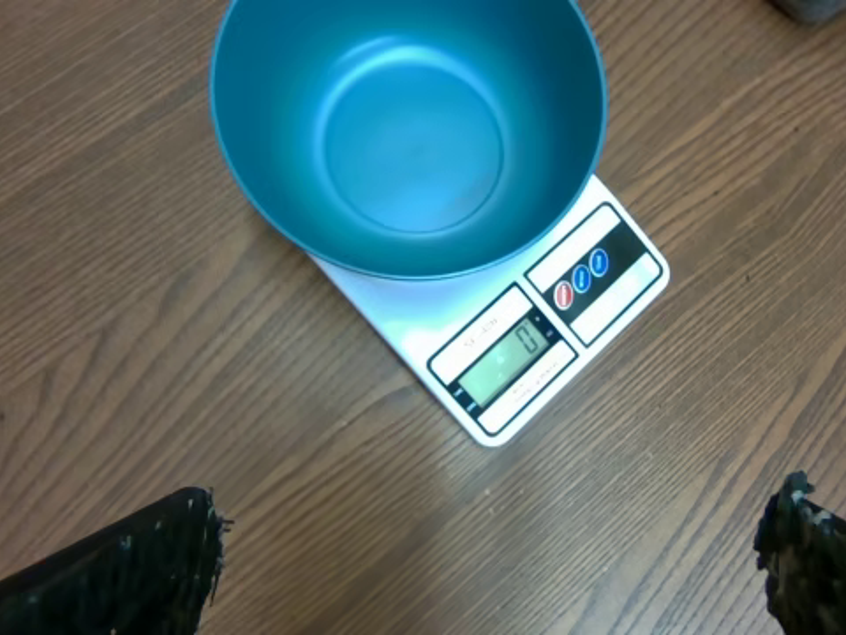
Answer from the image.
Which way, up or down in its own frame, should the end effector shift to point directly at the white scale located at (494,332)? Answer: down
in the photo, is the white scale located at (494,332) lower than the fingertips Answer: no
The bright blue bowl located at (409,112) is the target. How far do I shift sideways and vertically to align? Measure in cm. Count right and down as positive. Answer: (-4.8, -3.7)
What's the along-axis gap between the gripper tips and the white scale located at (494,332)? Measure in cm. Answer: 20.7
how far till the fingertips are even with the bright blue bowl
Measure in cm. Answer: 25.4
